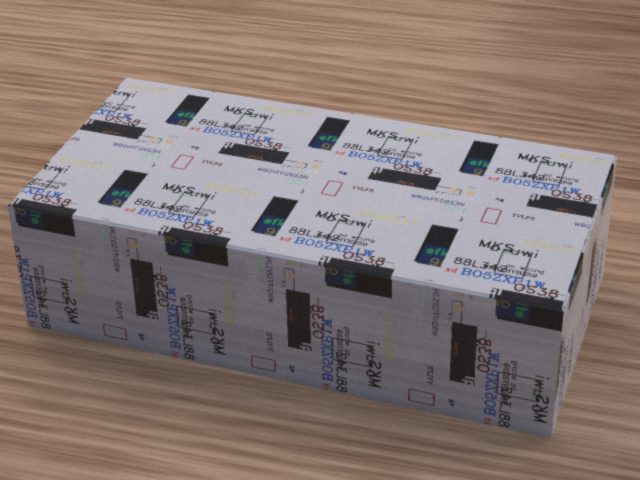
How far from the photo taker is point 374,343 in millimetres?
443

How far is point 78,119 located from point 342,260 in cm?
20.6

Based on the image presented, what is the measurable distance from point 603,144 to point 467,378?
0.174 m

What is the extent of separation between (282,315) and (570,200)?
0.097m

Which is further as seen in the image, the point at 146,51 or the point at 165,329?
the point at 146,51

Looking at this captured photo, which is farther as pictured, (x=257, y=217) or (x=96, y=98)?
(x=96, y=98)

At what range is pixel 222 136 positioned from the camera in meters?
0.493

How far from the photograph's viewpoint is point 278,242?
0.442 m

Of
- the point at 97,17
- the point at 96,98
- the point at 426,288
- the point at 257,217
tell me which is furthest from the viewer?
the point at 97,17

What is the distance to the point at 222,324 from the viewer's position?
0.459 meters

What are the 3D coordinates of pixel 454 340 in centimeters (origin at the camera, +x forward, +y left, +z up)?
(43.2, -4.0, -3.0)

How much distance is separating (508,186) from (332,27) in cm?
22.2

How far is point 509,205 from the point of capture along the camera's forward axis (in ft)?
1.495

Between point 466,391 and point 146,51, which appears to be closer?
point 466,391

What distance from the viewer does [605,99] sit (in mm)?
607

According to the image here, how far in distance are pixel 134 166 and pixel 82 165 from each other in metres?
0.017

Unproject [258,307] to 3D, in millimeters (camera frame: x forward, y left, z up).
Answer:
(450, 19, -21)

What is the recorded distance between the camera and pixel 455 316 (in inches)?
16.79

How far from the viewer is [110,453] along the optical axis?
440 millimetres

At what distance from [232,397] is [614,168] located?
0.473 feet

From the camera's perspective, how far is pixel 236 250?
0.440m

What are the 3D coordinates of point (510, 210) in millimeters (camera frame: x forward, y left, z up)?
(453, -59, 9)

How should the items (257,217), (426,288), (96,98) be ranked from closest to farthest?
(426,288) < (257,217) < (96,98)
